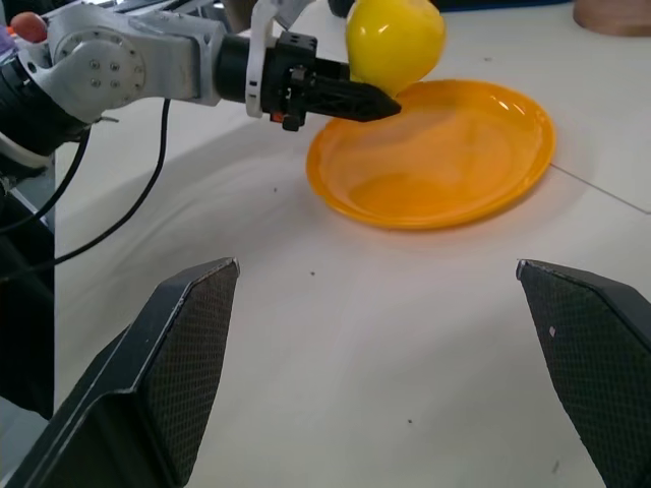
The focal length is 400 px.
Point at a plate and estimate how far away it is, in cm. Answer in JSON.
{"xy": [447, 151], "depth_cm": 32.4}
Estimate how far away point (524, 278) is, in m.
0.102
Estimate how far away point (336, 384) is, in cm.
21.8
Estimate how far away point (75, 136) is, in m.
0.298
